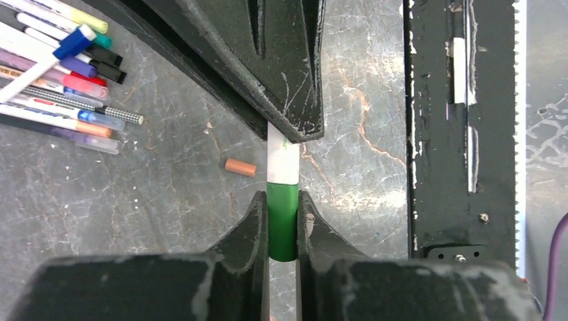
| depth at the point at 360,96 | 318 millimetres |
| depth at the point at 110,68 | 298 millimetres |
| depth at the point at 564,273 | 334 millimetres |
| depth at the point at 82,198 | 315 millimetres |
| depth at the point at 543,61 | 318 millimetres |
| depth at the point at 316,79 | 104 millimetres |
